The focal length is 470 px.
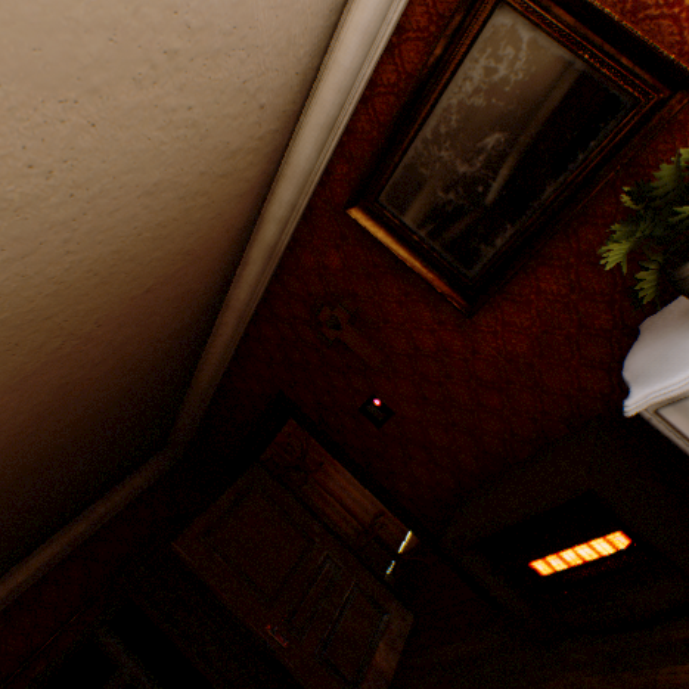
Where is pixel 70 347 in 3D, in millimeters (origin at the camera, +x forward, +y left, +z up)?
(2416, 1440, -15)

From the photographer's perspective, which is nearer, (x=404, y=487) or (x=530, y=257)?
(x=530, y=257)

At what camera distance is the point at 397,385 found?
3314mm

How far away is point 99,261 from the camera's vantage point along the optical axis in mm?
2110

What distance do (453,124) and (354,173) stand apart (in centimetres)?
63

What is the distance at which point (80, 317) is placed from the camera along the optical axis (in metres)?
2.30

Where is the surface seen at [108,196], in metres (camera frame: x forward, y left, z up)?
(1.86, 0.95, 0.59)

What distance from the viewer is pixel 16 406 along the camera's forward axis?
7.91 feet

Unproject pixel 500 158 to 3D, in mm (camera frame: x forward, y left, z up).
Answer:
(2272, -739, 884)

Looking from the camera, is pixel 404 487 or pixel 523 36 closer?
pixel 523 36

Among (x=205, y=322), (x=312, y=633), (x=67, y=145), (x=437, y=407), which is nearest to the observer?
(x=67, y=145)

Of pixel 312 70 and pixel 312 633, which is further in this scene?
pixel 312 633

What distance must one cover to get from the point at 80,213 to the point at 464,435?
8.46 ft

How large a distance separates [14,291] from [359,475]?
2822mm

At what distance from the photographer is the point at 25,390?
2.37 meters

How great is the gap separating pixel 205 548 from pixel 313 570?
109 cm

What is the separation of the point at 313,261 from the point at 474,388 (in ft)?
4.37

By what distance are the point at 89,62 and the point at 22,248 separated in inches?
28.2

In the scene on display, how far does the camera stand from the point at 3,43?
117 centimetres

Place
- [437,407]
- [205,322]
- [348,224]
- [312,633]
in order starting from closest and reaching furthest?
[348,224]
[437,407]
[205,322]
[312,633]

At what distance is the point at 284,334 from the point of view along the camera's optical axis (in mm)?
3671

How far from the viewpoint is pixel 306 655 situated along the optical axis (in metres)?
4.01

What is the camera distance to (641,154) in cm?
201
